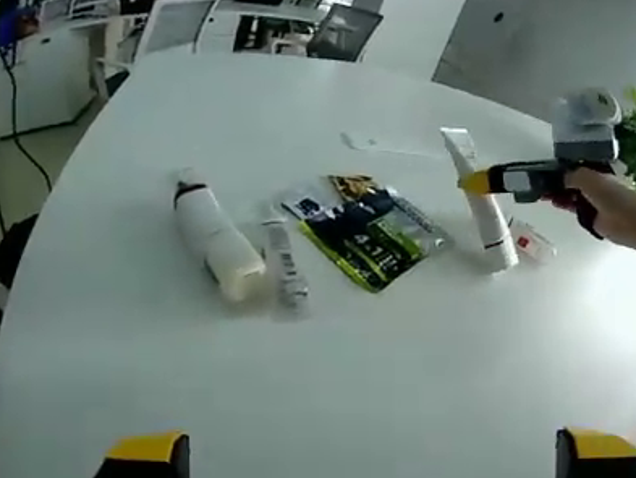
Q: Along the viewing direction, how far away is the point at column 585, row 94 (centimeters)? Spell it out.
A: twenty-two centimetres
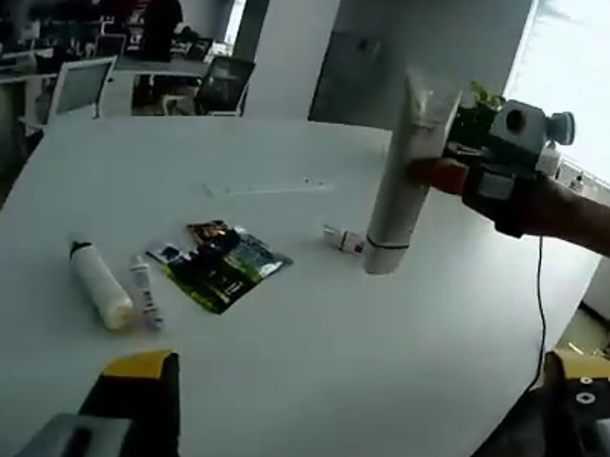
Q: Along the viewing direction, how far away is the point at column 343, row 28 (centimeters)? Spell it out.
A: three hundred forty-seven centimetres
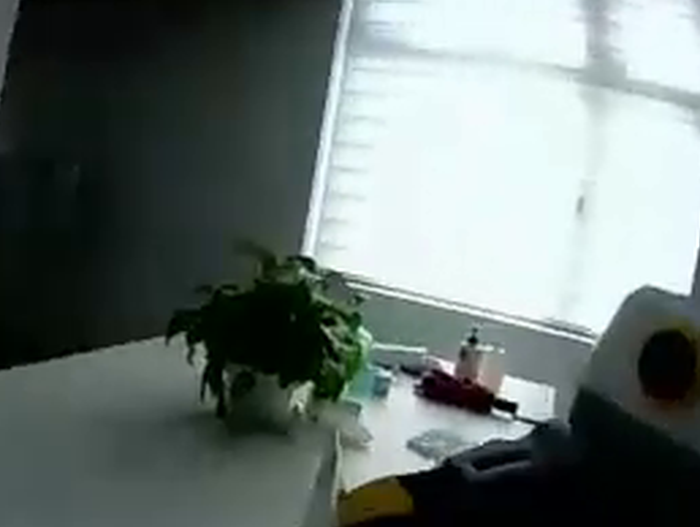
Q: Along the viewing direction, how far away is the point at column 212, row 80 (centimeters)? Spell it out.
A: two hundred ninety centimetres
